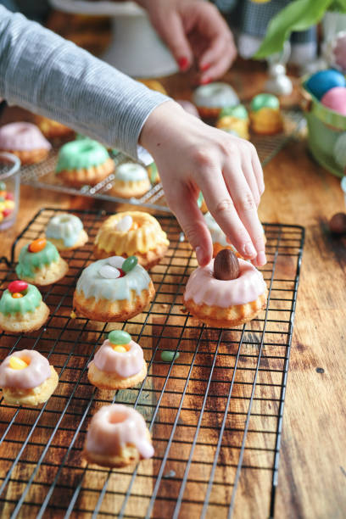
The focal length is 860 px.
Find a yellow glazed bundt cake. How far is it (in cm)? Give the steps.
Location: (132, 237)
Edge pixels: (97, 234), (169, 242)
Size in the image = √((169 − 97)² + (242 − 234)²) = 72 px
Physical size ≈ 7.2 cm
Distance = focal length × physical size ÷ size in the image = 860 × 7.2 ÷ 72 = 86.0 cm
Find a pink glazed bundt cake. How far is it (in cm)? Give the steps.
Location: (226, 292)
Edge pixels: (184, 299), (265, 283)
Size in the image = √((265 − 184)² + (299 − 283)²) = 83 px
Physical size ≈ 7.4 cm
Distance = focal length × physical size ÷ size in the image = 860 × 7.4 ÷ 83 = 76.7 cm
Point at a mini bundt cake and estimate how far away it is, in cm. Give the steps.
Location: (113, 290)
Edge pixels: (73, 301), (150, 279)
Size in the image = √((150 − 73)² + (301 − 279)²) = 80 px
Physical size ≈ 7.4 cm
Distance = focal length × physical size ÷ size in the image = 860 × 7.4 ÷ 80 = 79.5 cm
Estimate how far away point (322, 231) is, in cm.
92.8
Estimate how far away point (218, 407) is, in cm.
69.9
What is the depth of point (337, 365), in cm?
74.3
